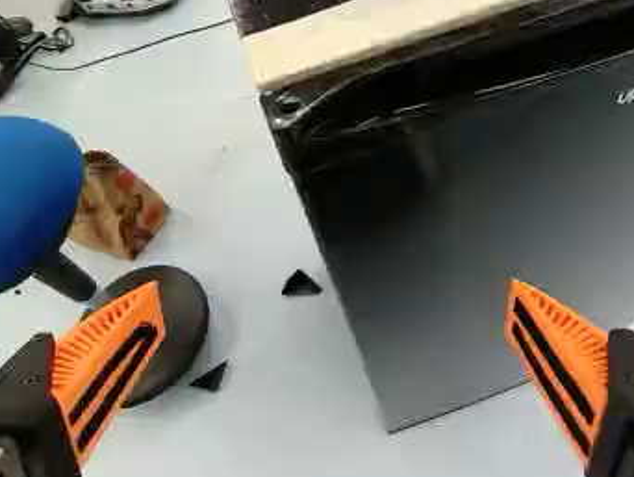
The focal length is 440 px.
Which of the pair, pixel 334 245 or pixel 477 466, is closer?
pixel 334 245

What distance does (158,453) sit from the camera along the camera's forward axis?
2.954ft

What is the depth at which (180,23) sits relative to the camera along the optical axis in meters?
1.811

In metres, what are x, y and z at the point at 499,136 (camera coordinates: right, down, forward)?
(0.104, -0.058, 0.244)

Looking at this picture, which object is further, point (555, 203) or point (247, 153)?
point (247, 153)

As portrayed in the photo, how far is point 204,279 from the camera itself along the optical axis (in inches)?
43.08

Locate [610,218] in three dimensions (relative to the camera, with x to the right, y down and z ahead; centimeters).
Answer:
(25.7, -1.8, 37.5)

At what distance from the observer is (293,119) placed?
20.8cm

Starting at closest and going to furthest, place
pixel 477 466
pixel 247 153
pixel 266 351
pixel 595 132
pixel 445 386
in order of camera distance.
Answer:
1. pixel 595 132
2. pixel 445 386
3. pixel 477 466
4. pixel 266 351
5. pixel 247 153

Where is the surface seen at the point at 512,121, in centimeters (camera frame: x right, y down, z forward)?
(10.9, -6.5, 23.7)

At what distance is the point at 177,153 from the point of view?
4.456 ft

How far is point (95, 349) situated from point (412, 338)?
374mm

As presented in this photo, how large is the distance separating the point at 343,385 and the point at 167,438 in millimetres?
361

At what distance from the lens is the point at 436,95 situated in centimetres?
21.5

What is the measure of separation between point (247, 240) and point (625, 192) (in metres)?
0.895

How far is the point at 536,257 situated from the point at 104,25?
2.145m

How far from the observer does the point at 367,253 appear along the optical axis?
0.308 meters

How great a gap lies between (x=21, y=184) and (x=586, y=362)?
60.5 cm

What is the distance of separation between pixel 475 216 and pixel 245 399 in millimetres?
745

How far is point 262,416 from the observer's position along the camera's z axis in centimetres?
89.7

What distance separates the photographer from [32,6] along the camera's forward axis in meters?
2.183

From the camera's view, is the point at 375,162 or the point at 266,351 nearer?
the point at 375,162

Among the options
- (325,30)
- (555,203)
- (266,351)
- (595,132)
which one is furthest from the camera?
(266,351)
